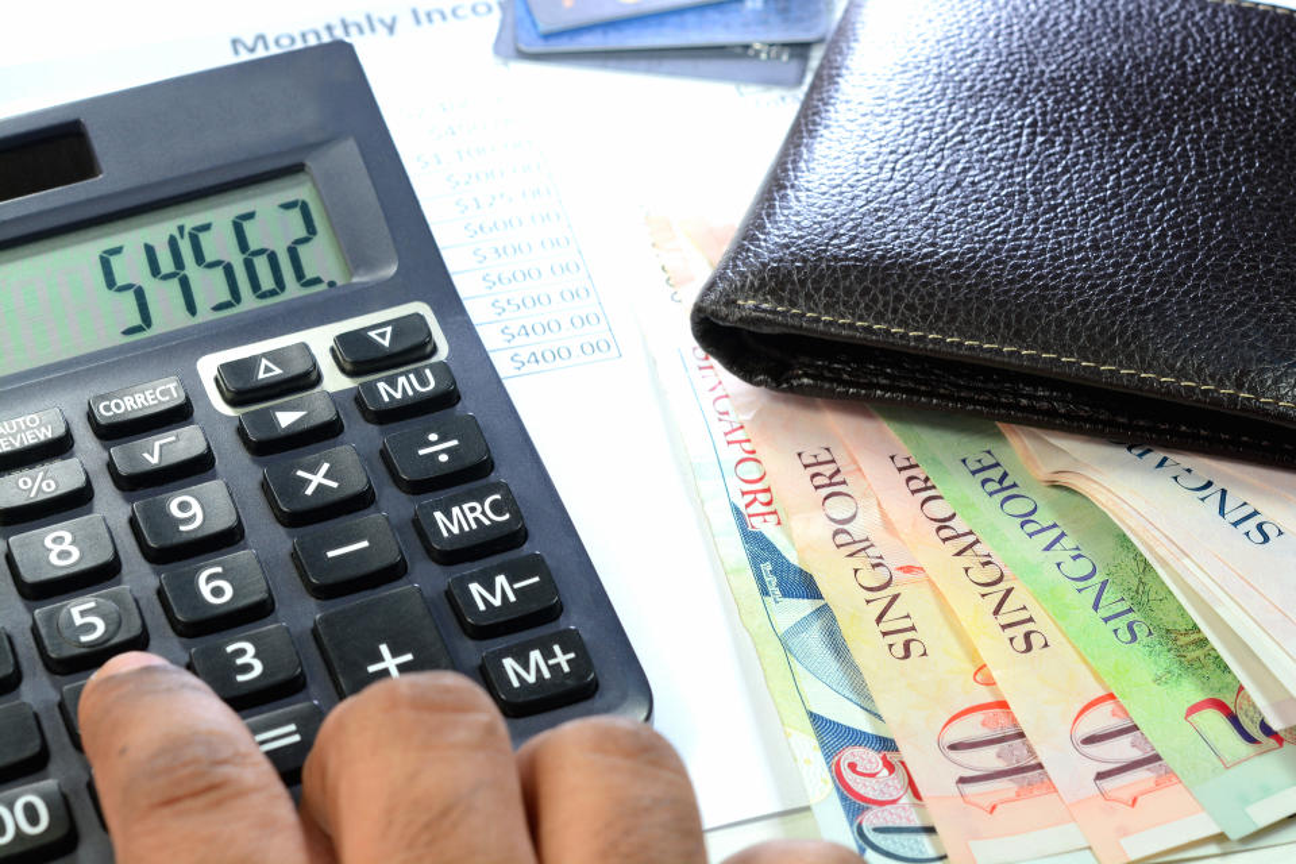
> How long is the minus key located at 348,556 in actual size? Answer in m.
Around 0.012 m
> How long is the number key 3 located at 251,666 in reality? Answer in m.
Around 0.012 m
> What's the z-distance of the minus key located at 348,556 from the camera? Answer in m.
Around 0.242 m
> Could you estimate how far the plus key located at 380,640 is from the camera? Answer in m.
Around 0.236 m
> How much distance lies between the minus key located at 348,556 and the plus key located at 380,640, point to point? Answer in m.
Around 0.012 m
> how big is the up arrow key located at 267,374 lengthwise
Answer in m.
Around 0.013 m
